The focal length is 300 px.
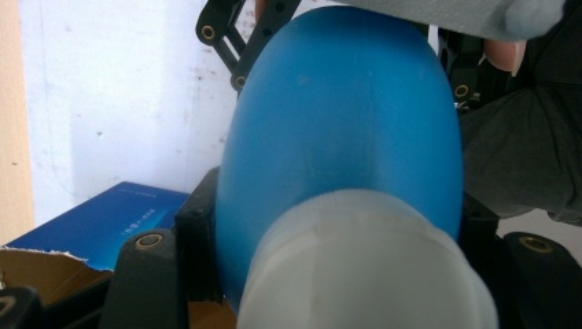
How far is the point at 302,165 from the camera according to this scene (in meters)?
0.074

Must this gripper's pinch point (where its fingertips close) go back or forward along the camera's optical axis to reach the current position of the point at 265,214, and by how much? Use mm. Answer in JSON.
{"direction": "back", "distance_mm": 37}

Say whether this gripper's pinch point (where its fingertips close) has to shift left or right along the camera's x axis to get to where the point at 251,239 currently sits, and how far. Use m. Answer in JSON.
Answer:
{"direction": "left", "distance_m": 0.020}

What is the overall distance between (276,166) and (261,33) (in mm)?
61

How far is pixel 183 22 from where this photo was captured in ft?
1.073

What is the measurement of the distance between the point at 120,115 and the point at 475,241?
39.0 centimetres

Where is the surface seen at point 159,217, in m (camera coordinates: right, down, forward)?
(-0.141, 0.056, 0.319)

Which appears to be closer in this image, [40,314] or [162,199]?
[40,314]

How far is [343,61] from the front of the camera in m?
0.078

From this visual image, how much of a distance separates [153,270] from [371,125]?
0.207 feet

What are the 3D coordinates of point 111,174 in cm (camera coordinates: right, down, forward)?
(-23.5, 1.3, 38.8)

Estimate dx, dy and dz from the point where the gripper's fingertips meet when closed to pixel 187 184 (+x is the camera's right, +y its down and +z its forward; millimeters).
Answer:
(-144, 18, 272)

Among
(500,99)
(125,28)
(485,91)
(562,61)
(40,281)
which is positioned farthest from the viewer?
(485,91)

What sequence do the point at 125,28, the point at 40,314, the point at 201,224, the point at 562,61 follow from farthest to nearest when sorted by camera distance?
the point at 562,61
the point at 125,28
the point at 201,224
the point at 40,314

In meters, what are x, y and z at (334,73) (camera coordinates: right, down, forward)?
(0.011, -0.024, 0.077)

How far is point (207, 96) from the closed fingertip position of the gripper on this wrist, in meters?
0.275

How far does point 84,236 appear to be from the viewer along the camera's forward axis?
0.266m

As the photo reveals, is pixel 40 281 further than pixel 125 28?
No

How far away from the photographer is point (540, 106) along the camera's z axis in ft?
1.415

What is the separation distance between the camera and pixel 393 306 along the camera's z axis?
2.02 inches

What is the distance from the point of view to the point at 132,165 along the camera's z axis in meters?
0.382

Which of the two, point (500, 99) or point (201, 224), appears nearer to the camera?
point (201, 224)

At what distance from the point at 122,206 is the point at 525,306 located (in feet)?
1.169

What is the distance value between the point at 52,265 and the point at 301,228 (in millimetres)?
349

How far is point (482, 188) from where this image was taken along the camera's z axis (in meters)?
0.429

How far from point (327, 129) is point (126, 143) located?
37.0cm

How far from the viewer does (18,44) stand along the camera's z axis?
13.63 inches
